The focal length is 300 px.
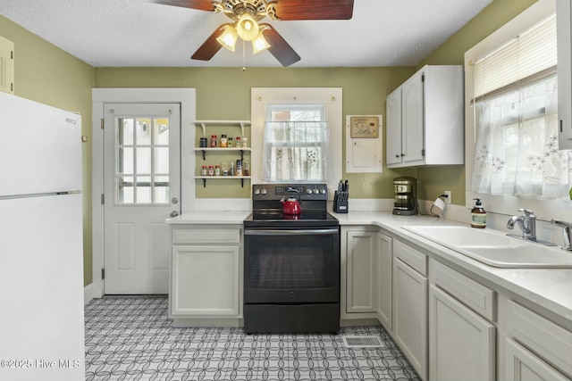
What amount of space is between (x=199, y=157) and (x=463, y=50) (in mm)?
2445

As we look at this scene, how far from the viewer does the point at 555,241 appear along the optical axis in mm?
1467

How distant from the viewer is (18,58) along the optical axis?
7.26 feet

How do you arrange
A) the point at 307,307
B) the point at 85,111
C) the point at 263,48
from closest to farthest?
the point at 263,48 → the point at 307,307 → the point at 85,111

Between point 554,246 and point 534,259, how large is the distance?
0.10m

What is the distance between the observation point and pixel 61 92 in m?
2.62

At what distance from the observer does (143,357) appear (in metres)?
2.06

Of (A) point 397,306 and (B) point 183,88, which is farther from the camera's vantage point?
(B) point 183,88

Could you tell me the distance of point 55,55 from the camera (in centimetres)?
257

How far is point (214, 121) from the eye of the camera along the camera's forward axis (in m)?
2.95

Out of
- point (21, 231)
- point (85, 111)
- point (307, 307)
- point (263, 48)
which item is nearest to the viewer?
point (21, 231)

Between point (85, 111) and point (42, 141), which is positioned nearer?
point (42, 141)

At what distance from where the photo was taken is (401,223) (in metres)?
2.20

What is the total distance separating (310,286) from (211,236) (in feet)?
2.88

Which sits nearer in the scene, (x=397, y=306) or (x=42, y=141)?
(x=42, y=141)

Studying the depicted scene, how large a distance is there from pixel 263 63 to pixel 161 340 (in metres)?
2.57

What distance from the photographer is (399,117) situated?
2.64 metres

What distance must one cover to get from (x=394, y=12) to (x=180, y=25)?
5.04ft

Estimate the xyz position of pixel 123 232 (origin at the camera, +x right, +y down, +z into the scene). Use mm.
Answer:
(-1643, 426, 3035)

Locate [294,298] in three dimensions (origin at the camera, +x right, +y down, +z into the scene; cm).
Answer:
(7, 84, 232)

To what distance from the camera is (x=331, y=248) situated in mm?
2324

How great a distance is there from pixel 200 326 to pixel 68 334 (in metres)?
1.22

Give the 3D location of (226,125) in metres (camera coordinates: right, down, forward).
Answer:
(-0.60, -0.66, 3.04)
